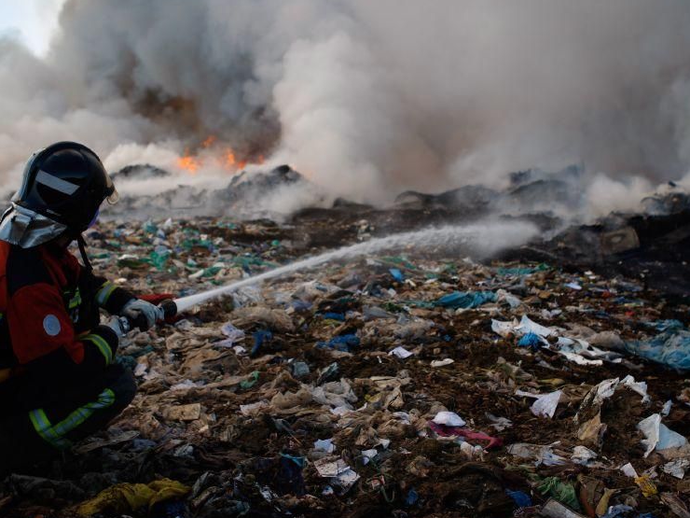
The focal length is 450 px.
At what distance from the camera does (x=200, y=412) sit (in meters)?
2.95

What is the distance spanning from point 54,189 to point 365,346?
3102 millimetres

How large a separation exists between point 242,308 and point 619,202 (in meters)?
11.9

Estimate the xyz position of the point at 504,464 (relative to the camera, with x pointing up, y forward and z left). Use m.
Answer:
(-1.12, 2.50, -0.88)

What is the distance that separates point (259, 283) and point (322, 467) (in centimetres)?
465

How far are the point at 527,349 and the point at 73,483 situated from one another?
3.92 m

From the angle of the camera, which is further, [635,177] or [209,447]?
[635,177]

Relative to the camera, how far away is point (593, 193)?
1352cm

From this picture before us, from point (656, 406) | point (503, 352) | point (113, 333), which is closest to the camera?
point (113, 333)

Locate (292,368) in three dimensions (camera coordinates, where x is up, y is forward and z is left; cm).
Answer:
(-93, 388, 45)

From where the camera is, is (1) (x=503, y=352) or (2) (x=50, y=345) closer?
(2) (x=50, y=345)

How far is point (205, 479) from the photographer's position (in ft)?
7.08

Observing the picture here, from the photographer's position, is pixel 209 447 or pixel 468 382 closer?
pixel 209 447

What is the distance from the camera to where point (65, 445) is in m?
2.08

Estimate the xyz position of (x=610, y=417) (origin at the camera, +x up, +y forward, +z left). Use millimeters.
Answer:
(-1078, 3105, -1805)

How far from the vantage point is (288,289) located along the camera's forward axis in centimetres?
635

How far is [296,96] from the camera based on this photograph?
19582 mm

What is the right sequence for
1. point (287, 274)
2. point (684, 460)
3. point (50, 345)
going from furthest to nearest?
point (287, 274) → point (684, 460) → point (50, 345)

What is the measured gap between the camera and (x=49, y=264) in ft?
6.58

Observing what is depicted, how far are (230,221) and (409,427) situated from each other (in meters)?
10.8

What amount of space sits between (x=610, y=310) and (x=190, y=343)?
554cm

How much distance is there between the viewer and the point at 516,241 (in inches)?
412

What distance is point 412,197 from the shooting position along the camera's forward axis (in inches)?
607
